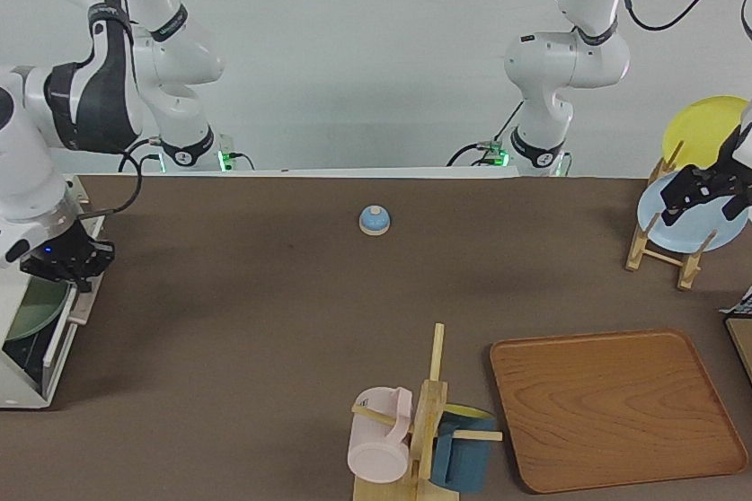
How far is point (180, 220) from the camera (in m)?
1.164
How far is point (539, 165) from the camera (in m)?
1.321
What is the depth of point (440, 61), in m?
1.701
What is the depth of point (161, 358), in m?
0.973
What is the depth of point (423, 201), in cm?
120.8
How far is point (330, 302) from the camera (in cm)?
104.9
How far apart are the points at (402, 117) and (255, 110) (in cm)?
49.3
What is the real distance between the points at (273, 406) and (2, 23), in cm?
141.5
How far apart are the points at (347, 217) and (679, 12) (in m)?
1.239
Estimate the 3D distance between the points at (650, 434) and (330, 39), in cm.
133.6
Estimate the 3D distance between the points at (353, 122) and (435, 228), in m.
0.861
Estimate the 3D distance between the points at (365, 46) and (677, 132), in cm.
91.9
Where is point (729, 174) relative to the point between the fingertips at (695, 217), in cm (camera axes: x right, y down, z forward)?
-2.9, -3.8, -11.3
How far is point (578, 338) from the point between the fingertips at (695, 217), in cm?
30.7
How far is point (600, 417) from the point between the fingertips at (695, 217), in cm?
35.3
